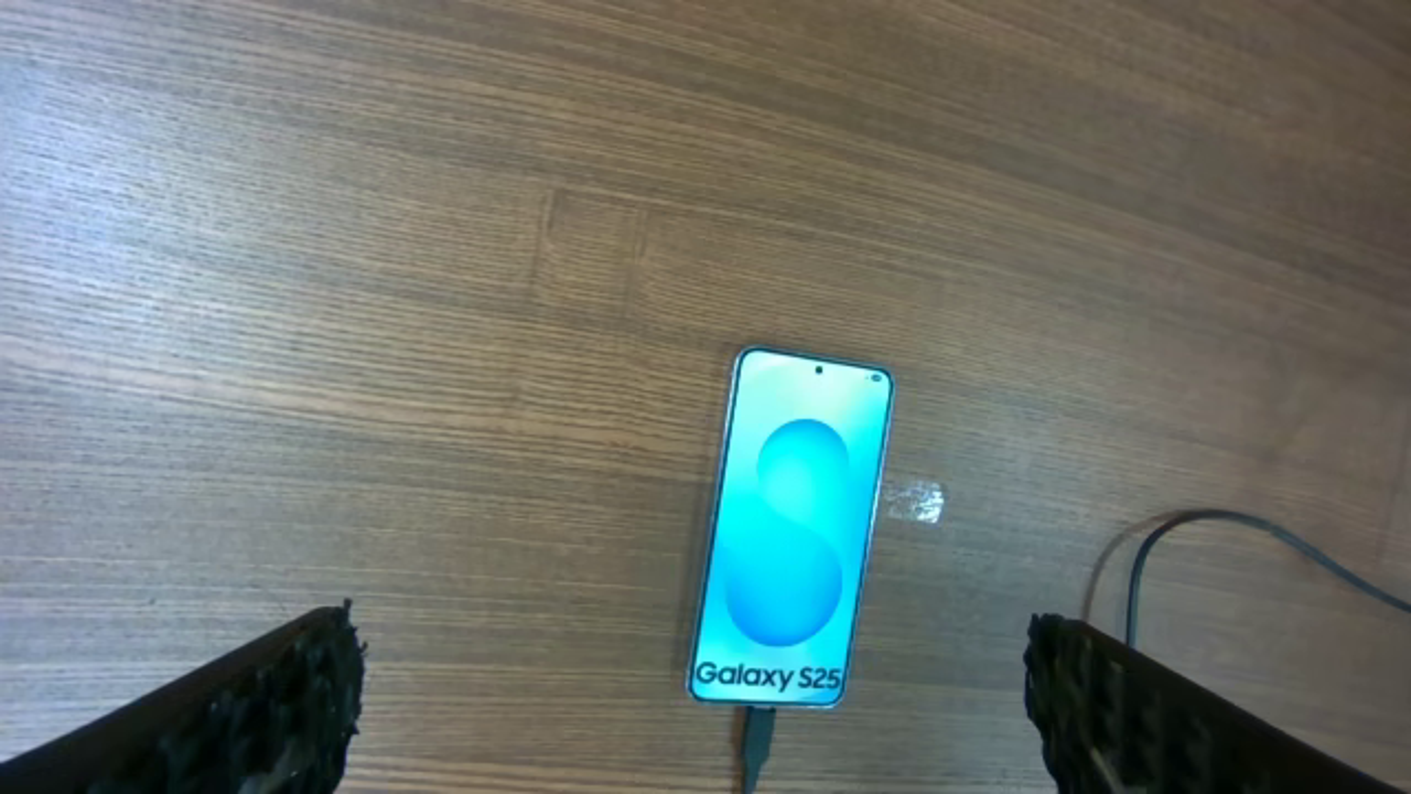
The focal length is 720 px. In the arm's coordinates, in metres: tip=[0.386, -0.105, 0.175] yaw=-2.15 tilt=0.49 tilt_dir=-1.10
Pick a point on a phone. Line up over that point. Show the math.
Phone: at (810, 400)
Where the gripper would land: (577, 469)
Error right in the image ≈ 0.093 m
Error up in the image ≈ 0.027 m
Image right, in the arm's axes = (cos(yaw), sin(yaw)) = (cos(-2.15), sin(-2.15)) = (-0.547, -0.837)
Image up, in the arm's axes = (-sin(yaw), cos(yaw)) = (0.837, -0.547)
Move = error right × image right + error up × image up = 0.093 × (-0.547, -0.837) + 0.027 × (0.837, -0.547) = (-0.028, -0.093) m
New position = tip + move = (0.386, -0.105) + (-0.028, -0.093) = (0.358, -0.198) m
Length of the move = √((-0.028)² + (-0.093)²) = 0.097 m
Already lined up (within 0.02 m)? 0.097 ≥ 0.02, so no
